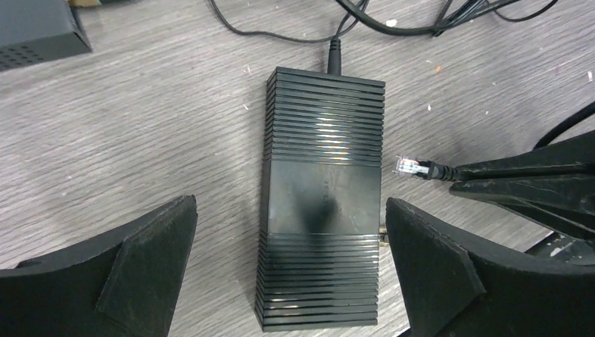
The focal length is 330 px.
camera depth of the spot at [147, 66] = 0.182 meters
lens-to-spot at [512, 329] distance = 0.065 meters
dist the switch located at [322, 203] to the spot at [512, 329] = 0.118 meters
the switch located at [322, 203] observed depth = 0.179 meters
